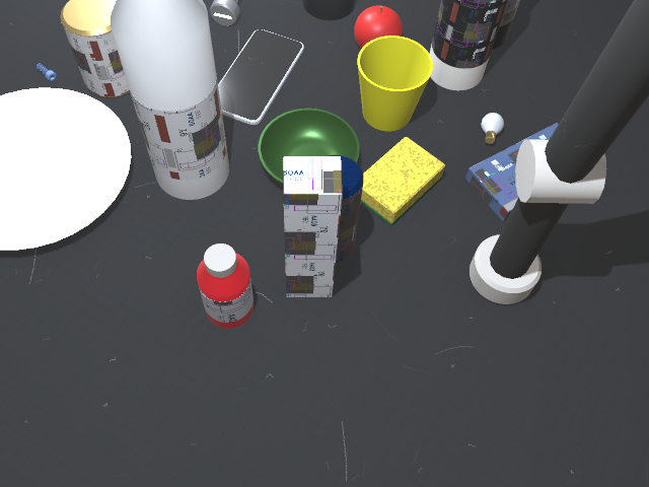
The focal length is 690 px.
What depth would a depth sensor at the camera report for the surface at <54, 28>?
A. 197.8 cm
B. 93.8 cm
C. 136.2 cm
B
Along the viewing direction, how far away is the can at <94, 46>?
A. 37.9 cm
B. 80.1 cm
B
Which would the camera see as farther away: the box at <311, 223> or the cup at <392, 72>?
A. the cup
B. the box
A
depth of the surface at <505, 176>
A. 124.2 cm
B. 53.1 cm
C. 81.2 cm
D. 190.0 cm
C
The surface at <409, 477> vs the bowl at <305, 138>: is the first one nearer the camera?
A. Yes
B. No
A
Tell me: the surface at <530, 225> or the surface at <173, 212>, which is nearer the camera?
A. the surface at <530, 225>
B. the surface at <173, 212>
A
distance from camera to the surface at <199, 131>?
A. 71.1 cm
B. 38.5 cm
A
